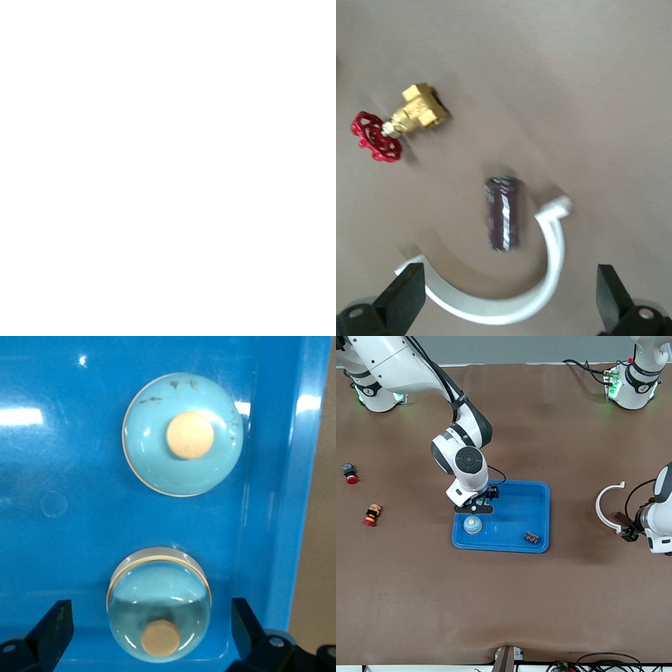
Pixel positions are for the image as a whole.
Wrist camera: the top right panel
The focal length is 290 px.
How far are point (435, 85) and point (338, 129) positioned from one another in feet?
0.421

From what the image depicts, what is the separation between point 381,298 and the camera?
0.121 metres

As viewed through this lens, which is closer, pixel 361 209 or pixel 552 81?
pixel 552 81

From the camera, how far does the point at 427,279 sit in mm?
314

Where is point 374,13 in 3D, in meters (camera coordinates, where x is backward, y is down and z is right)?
(-0.270, -0.138, -0.115)

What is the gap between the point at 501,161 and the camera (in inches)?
10.55

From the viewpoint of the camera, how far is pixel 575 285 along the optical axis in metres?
0.277

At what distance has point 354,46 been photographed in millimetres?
286

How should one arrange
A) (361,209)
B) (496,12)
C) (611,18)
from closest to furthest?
(611,18) < (496,12) < (361,209)

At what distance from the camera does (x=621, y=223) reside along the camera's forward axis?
245 millimetres

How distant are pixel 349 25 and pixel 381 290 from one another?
0.963ft

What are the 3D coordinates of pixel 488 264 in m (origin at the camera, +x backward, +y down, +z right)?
(-0.304, 0.100, -0.016)

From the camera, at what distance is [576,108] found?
0.766ft

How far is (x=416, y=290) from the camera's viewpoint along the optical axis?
0.144 m

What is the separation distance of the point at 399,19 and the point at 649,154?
24.2cm

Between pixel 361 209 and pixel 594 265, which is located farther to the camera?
pixel 361 209

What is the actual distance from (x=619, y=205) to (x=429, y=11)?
0.759 ft
